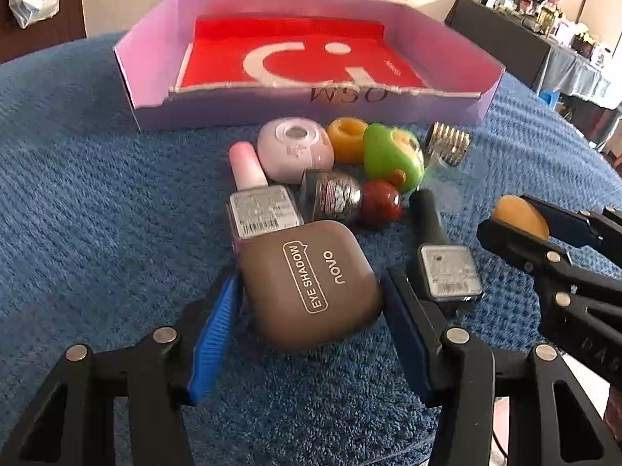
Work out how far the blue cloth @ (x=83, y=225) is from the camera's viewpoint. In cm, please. 14.9 cm
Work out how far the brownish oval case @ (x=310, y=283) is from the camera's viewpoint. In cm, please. 11.1 cm
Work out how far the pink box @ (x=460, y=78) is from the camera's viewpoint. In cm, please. 30.1 cm
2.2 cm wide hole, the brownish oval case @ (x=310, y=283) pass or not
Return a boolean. False
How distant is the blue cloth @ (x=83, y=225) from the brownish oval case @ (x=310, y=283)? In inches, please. 5.5 in
